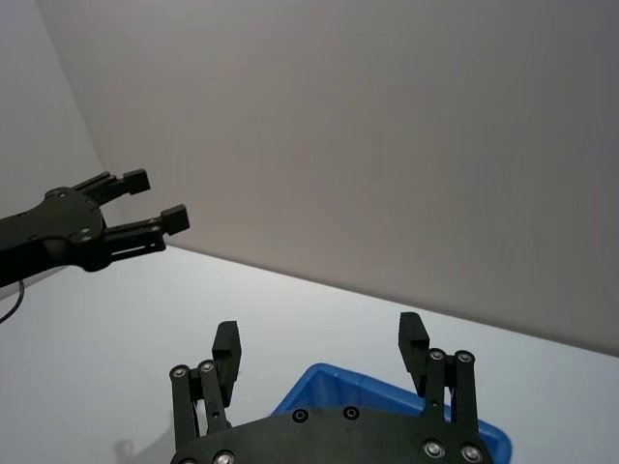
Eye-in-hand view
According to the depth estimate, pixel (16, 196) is 72.4 cm from the camera.
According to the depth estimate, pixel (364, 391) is 33.7 cm from the camera.
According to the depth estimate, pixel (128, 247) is 26.4 cm from the camera.
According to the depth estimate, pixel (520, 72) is 34.6 cm from the camera.
